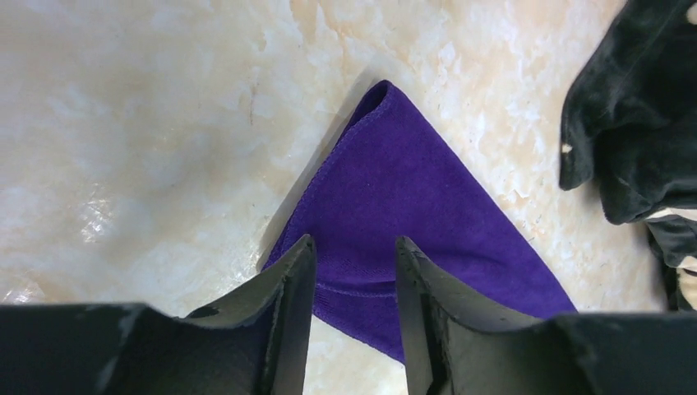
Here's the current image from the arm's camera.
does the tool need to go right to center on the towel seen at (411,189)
Yes

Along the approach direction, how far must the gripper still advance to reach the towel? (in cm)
Around 8.4 centimeters

